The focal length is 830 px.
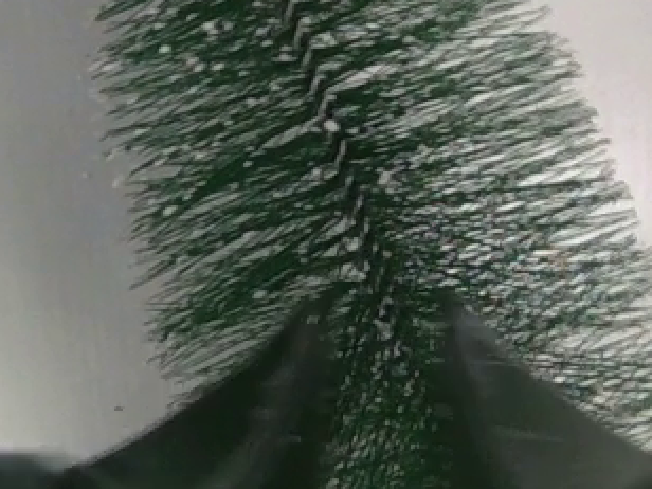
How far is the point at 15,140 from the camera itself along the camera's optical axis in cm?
21.2

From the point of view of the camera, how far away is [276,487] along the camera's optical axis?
0.281 ft

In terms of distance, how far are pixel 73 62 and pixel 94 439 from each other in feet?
0.33

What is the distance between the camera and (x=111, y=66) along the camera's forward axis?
215 millimetres

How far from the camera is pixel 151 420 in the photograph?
0.23 meters

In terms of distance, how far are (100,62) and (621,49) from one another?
6.20 inches

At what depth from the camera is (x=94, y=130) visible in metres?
0.22

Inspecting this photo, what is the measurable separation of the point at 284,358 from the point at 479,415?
3.0 cm

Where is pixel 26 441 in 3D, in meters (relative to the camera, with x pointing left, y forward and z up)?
(0.078, 0.224, -0.051)

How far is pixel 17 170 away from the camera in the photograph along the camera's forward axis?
21.3cm

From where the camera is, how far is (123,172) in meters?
0.22

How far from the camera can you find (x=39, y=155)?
0.21m

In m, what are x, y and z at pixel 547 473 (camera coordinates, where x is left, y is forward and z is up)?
(-0.019, 0.069, -0.019)

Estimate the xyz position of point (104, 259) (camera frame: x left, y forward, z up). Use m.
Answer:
(0.057, 0.222, -0.003)

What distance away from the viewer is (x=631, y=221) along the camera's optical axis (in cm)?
26.3
